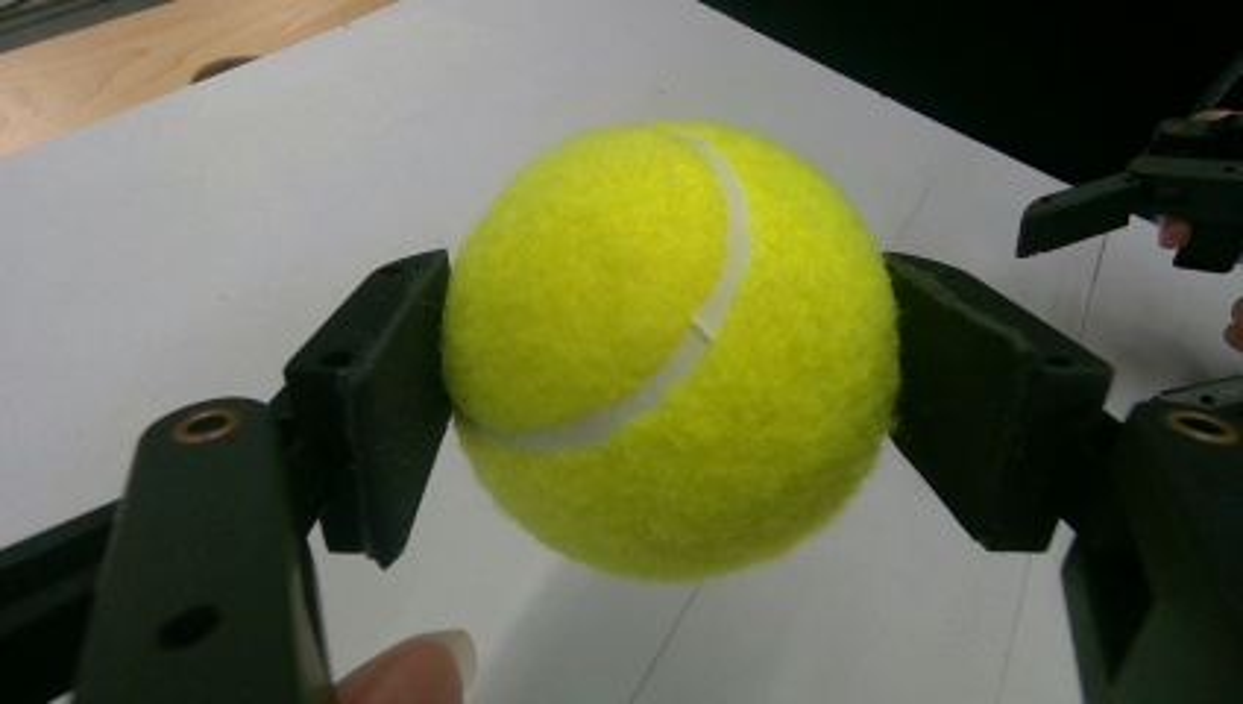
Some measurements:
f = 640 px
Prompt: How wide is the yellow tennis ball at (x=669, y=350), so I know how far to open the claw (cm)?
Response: Approximately 6.7 centimeters

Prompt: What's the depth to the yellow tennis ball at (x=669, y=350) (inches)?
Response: Approximately 3.1 inches

